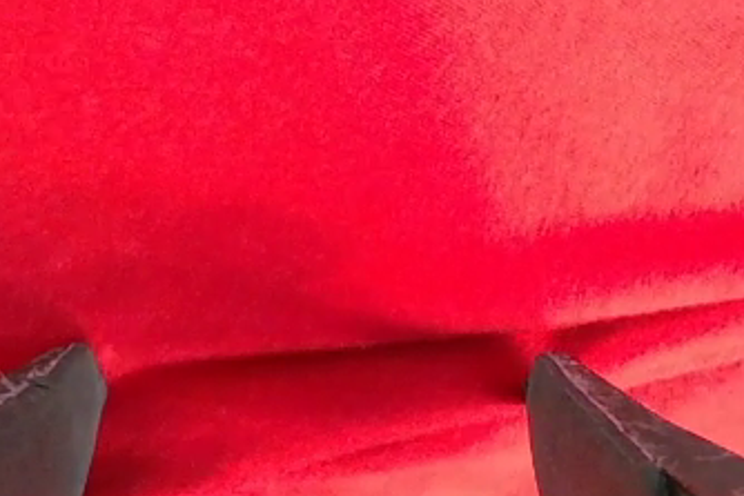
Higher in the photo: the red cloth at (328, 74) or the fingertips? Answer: The red cloth at (328, 74).
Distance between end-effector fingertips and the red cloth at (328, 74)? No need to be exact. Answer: ~5 cm.
